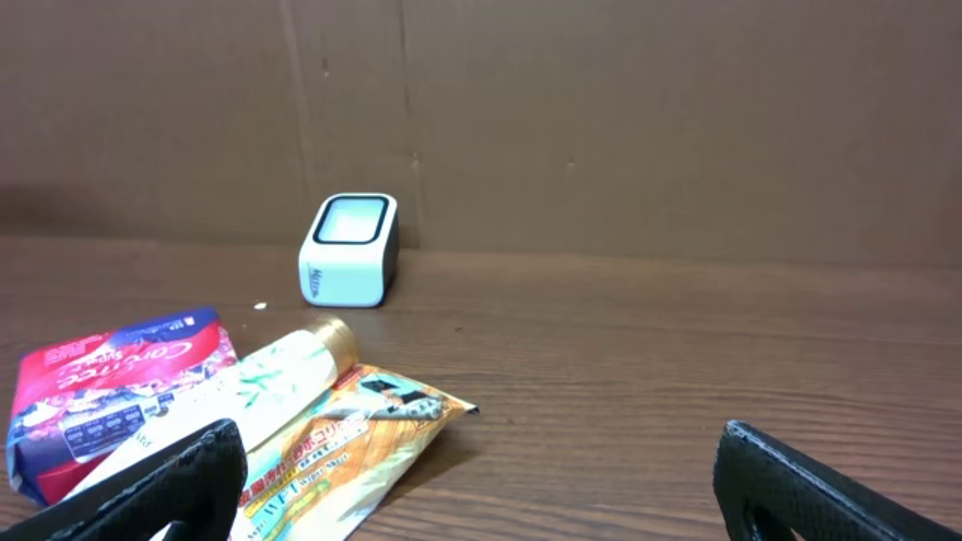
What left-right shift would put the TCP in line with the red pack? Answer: 247 millimeters to the left
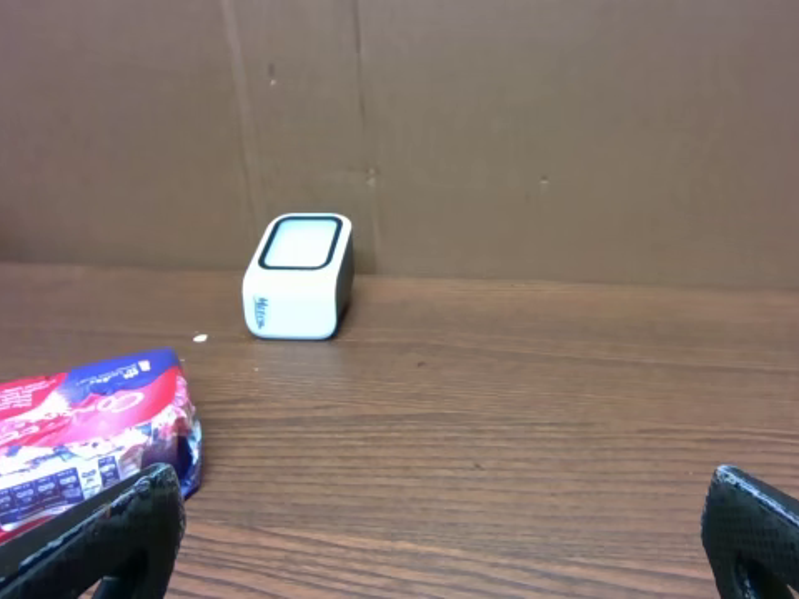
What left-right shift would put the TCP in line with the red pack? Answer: 220 millimeters to the left
